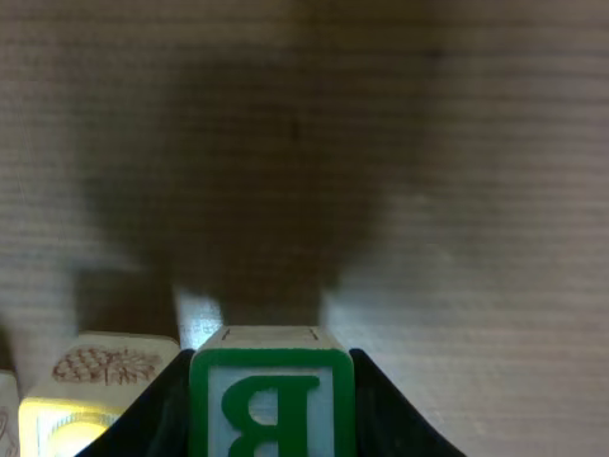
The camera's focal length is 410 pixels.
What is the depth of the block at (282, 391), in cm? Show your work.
Real size ≈ 2.9 cm
Edge pixels: (190, 391), (353, 391)
Apparent size = 353 - 190 = 163 px
Distance = focal length * real size / apparent size = 410 * 2.9 / 163 = 7.3 cm
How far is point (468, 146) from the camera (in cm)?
10.3
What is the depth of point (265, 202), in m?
0.11
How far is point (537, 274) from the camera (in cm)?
11.2
